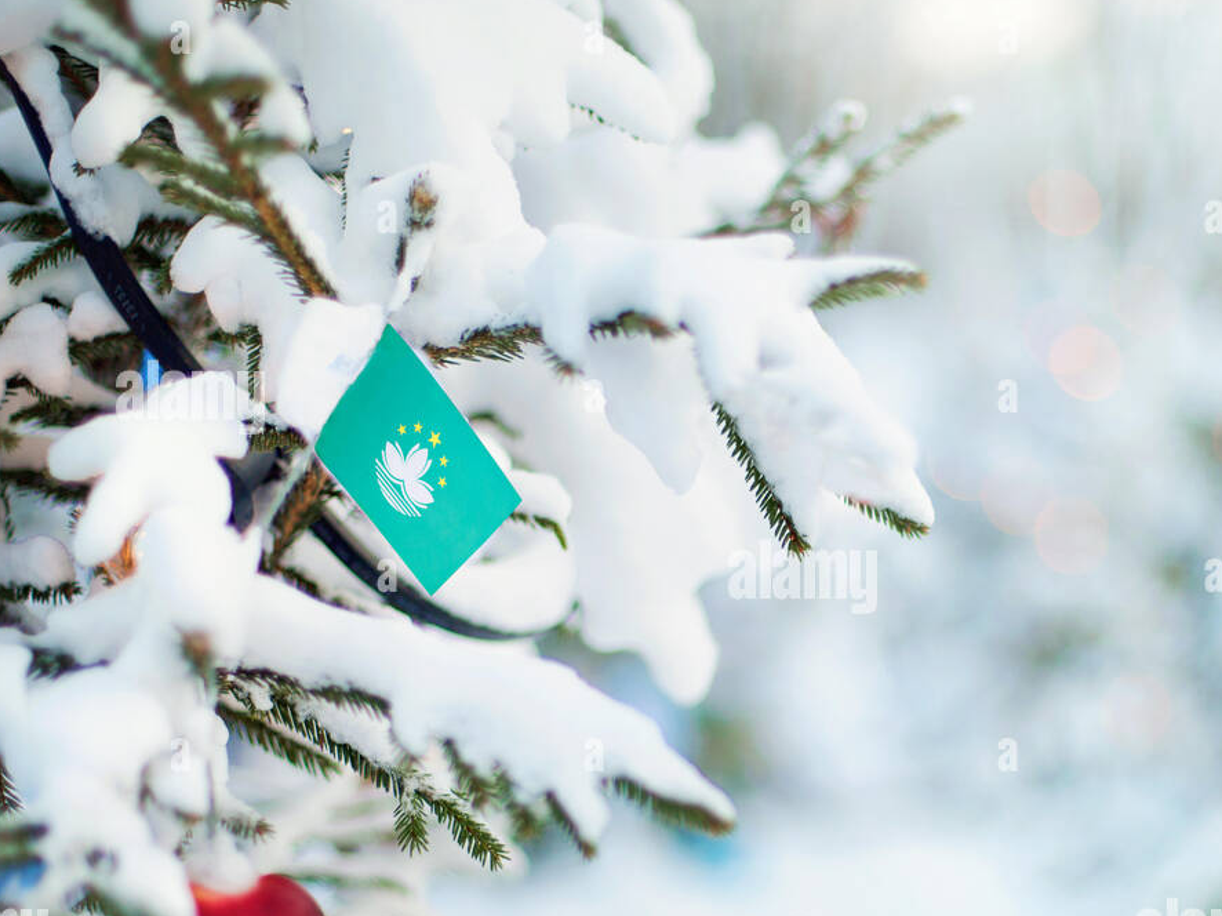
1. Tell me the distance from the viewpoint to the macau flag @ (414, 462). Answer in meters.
0.46 metres
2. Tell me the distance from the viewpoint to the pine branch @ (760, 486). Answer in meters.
0.45 metres
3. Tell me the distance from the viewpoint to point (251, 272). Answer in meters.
0.50 metres
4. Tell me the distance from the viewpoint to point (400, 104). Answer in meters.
0.50 metres
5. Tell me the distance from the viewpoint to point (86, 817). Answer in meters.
0.38 metres
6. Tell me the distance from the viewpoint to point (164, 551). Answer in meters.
0.41 metres
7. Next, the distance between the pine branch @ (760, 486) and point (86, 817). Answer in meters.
0.23 metres
